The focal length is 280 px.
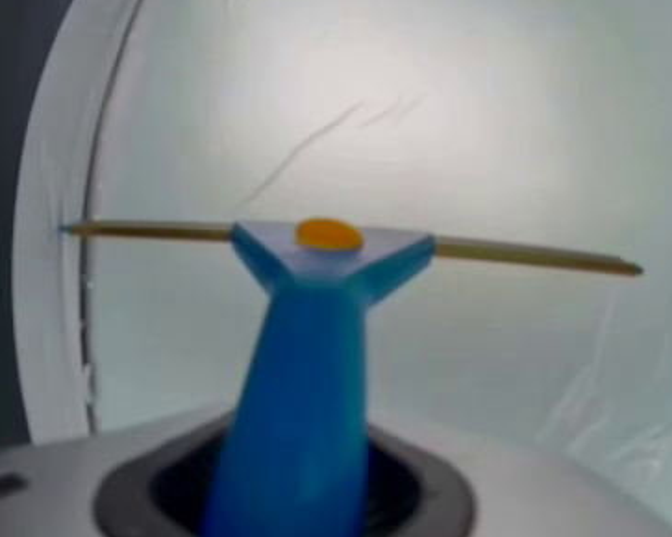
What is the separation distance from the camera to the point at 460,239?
14.1 centimetres

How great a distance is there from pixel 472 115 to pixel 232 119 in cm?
13.7

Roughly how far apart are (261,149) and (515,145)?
5.60 inches

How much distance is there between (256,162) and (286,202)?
30 mm

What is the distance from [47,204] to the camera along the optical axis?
118mm

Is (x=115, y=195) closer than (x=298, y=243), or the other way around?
(x=298, y=243)

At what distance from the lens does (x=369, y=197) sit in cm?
14.4

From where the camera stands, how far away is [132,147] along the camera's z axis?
147 mm

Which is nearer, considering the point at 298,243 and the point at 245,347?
the point at 298,243

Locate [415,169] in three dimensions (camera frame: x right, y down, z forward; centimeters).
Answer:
(4.3, -5.2, 14.2)

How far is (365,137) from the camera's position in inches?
5.60

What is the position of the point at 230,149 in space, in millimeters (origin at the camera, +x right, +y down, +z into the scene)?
(-59, -70, 145)

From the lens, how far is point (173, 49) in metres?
0.142

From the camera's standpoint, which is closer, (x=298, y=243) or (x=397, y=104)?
(x=298, y=243)

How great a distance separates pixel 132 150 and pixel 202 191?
67 millimetres

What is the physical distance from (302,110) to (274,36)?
5.9 cm

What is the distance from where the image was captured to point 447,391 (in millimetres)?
148

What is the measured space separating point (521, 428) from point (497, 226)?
123mm

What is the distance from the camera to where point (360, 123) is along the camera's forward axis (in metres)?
0.142

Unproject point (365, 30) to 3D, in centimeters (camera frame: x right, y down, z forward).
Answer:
(2.3, -14.1, 13.8)

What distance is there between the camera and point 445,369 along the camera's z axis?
0.485 ft
